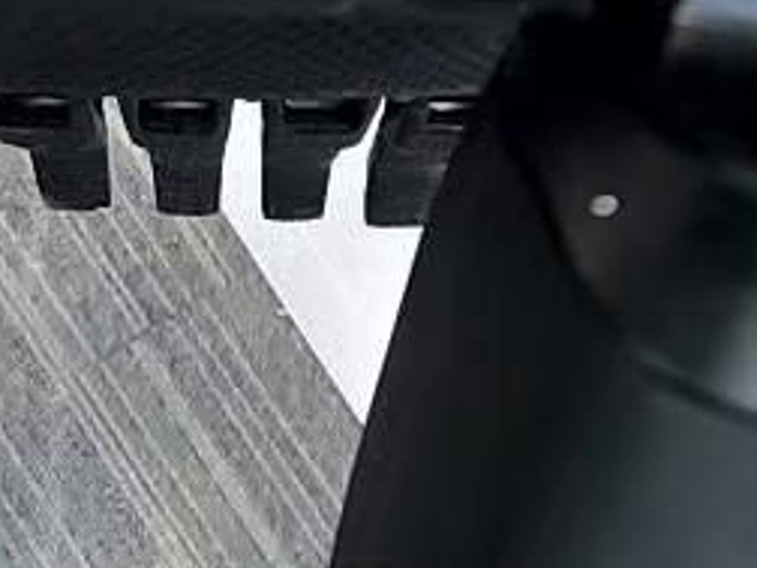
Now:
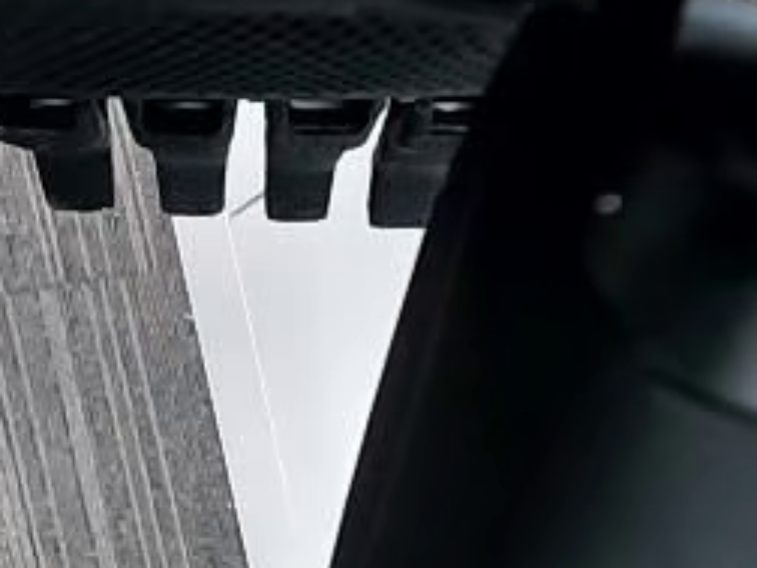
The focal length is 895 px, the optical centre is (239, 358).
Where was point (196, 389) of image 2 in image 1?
[318, 381]
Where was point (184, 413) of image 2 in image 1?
[315, 410]
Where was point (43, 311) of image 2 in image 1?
[140, 362]
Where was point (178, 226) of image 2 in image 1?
[239, 228]
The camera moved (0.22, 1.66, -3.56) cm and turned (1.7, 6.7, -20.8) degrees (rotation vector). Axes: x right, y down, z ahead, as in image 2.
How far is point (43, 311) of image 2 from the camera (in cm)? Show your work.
Same point in image 1: (140, 362)
Lens distortion: small
Without the rotation = (140, 362) rotated by (-1.7, -6.7, 20.8) degrees = (35, 333)
Disparity in y = 333 - 311 = 22 px
Pixels from centre = 333 - 358 = -25 px
Depth = (focal length · move down - pixels from centre · move ahead) / disparity = (895 · 1.66 - (-25) · (-3.56)) / 22 = (1485.7 - 89) / 22 = 1396.7 / 22 = 63.5 cm
